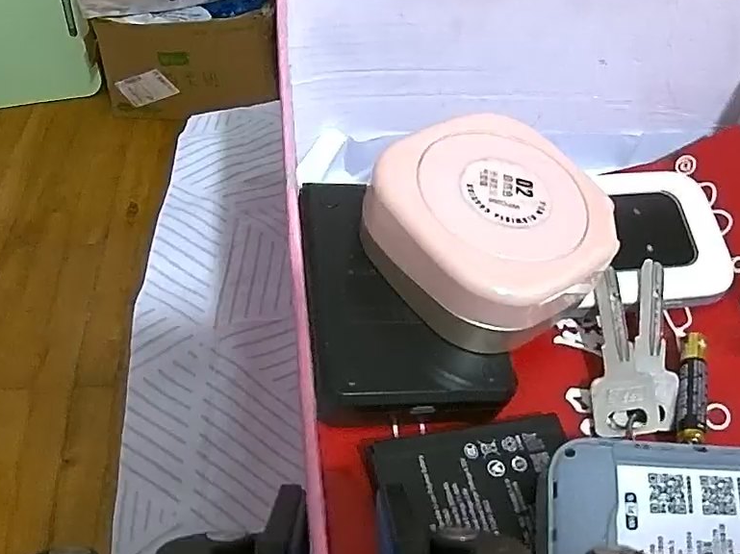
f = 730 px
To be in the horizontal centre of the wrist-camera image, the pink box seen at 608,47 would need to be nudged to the left.
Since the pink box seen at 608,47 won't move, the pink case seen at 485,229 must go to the right in the image to meet it.
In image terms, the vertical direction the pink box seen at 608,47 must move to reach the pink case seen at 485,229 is down.
